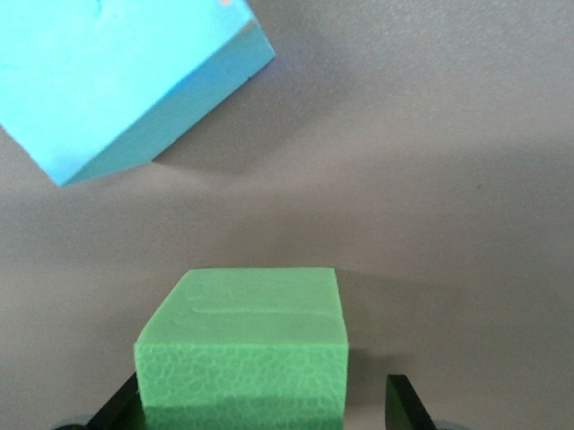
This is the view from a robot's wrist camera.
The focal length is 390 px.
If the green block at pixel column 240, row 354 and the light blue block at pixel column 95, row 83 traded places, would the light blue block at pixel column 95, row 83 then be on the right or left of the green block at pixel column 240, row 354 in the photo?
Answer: Right
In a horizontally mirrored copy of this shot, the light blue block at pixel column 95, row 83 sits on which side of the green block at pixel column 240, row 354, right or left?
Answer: Right
